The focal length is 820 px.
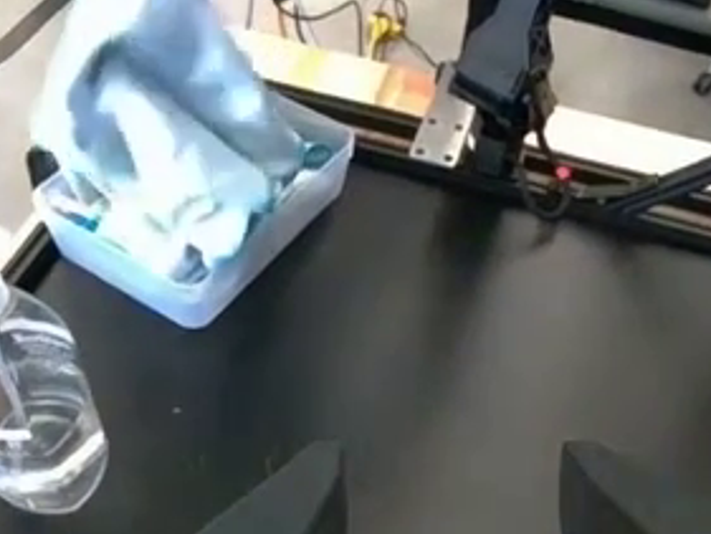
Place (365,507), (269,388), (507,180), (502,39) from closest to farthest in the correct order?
1. (365,507)
2. (269,388)
3. (502,39)
4. (507,180)

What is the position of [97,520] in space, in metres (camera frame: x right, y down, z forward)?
(-0.190, 0.187, 0.596)

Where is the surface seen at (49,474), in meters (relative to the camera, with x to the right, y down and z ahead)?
(-0.211, 0.143, 0.560)

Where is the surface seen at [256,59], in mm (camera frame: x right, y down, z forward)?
(-115, -241, 984)

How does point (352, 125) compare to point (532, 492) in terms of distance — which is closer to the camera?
point (532, 492)

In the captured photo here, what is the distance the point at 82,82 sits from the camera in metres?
0.65

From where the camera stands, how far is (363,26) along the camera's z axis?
8.590 feet

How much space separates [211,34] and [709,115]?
2.12 meters

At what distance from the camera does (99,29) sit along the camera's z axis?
0.62 m

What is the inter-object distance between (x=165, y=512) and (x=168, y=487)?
0.02 metres

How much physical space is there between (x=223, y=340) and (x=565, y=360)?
30.4 centimetres

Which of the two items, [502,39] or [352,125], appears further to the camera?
[352,125]

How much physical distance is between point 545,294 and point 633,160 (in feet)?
0.77

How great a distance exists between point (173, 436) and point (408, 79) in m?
0.53

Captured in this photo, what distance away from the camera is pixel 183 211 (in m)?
0.70

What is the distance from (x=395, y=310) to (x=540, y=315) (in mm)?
135

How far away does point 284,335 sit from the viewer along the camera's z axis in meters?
0.72

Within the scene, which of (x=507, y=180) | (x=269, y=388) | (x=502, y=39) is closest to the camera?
(x=269, y=388)

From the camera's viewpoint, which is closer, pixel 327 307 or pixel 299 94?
pixel 327 307

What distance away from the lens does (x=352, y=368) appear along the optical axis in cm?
70.4

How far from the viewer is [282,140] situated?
0.77 meters

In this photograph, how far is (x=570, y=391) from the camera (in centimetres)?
70.3

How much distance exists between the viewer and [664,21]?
3.421 feet
